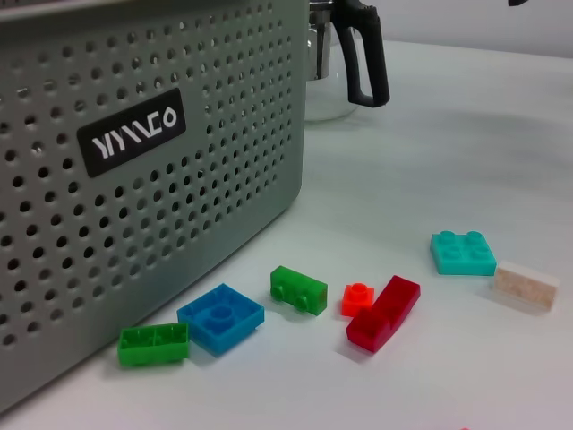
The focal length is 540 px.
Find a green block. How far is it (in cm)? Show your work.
Pixel: (295, 288)
Edges: (270, 280), (326, 302)
Apparent span = √((326 − 270)² + (302 − 280)²) = 60 px
Physical span ≈ 3.3 cm
Depth = focal length × physical span / apparent span = 540 × 3.3 / 60 = 29.7 cm
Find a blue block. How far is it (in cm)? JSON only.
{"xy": [221, 317], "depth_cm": 28.3}
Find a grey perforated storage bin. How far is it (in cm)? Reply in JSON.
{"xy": [152, 116], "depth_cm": 24.5}
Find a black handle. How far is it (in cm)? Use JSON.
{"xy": [364, 17], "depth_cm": 49.4}
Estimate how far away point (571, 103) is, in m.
0.592
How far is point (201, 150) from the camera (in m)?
0.279
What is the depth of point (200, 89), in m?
0.267
